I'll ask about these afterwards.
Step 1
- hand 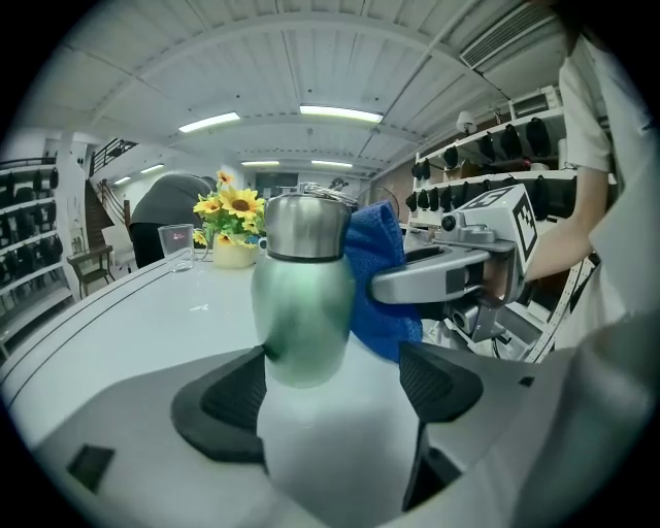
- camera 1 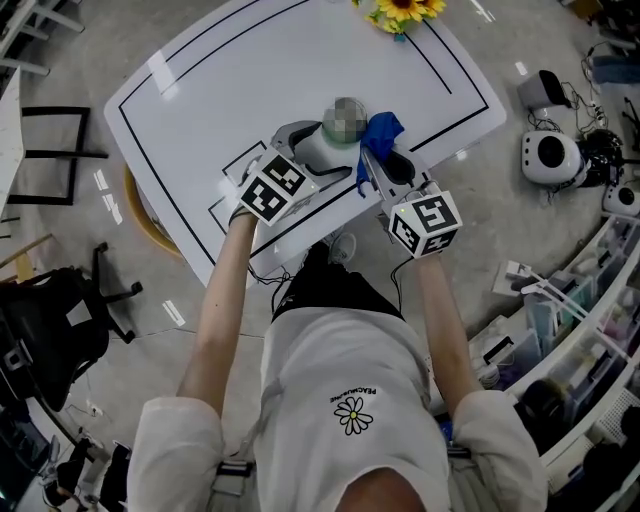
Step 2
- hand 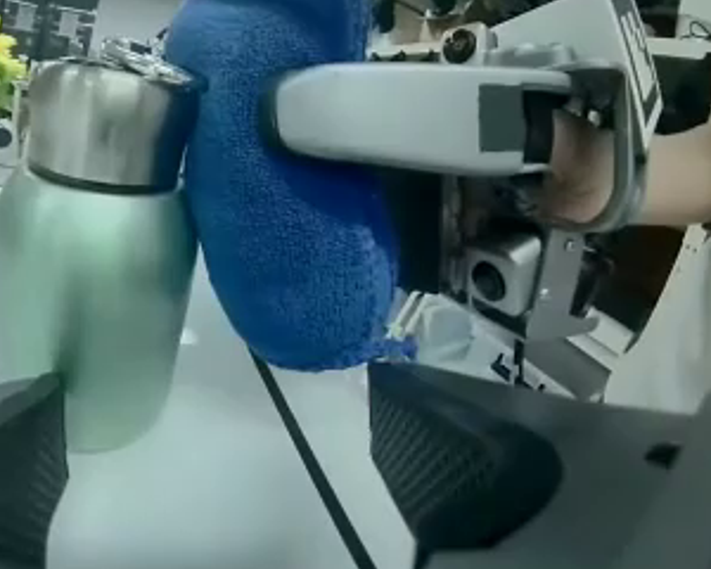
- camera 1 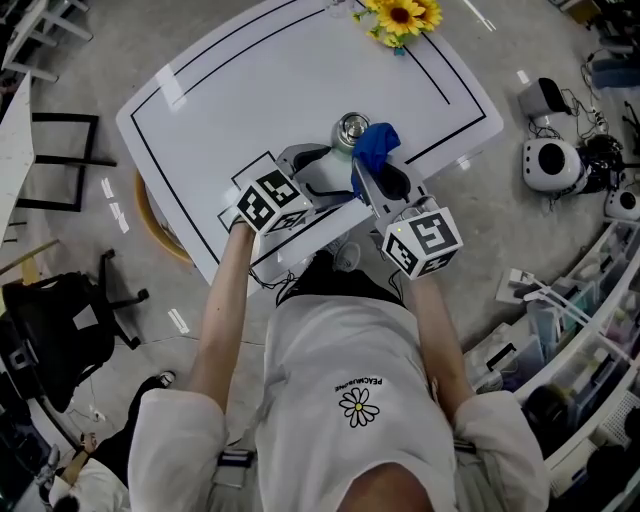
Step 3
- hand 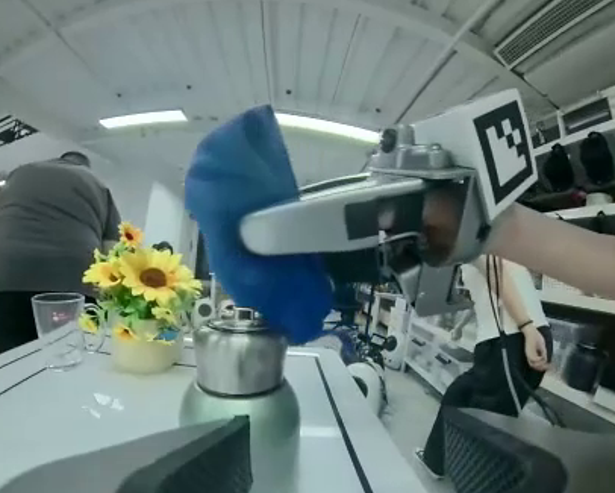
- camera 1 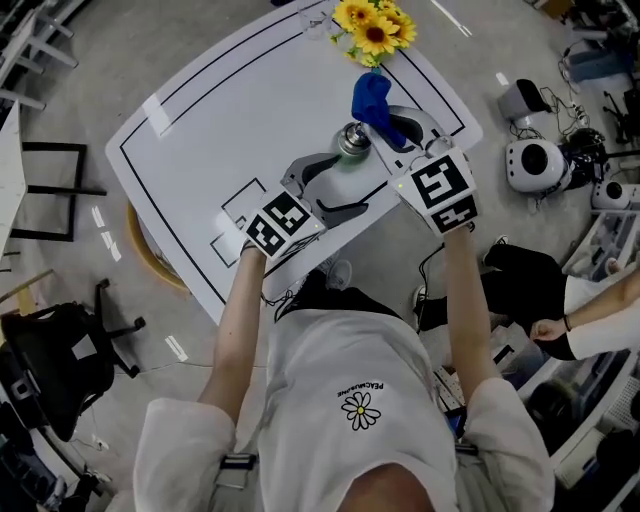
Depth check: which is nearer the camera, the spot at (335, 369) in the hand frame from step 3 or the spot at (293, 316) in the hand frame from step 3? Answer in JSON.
{"result": "spot at (293, 316) in the hand frame from step 3"}
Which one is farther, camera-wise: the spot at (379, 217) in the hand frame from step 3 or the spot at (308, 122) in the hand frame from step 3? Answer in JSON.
{"result": "spot at (308, 122) in the hand frame from step 3"}
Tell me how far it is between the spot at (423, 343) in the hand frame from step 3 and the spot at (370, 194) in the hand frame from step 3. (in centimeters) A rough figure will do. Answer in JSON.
{"result_cm": 213}
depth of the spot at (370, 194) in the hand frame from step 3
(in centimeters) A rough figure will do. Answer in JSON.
{"result_cm": 13}
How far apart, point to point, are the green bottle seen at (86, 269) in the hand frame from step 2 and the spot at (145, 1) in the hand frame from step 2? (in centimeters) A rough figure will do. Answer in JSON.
{"result_cm": 532}
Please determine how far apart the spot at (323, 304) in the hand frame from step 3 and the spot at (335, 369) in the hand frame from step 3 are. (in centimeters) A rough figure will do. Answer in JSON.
{"result_cm": 29}
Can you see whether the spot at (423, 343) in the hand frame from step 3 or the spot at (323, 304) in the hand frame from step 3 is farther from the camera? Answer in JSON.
{"result": "spot at (423, 343) in the hand frame from step 3"}
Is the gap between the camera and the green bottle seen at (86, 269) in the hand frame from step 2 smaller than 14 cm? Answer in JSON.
{"result": true}
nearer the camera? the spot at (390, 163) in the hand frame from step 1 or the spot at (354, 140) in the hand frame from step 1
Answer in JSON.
{"result": "spot at (354, 140) in the hand frame from step 1"}
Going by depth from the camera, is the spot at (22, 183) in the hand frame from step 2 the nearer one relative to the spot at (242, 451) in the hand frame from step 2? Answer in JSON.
{"result": true}
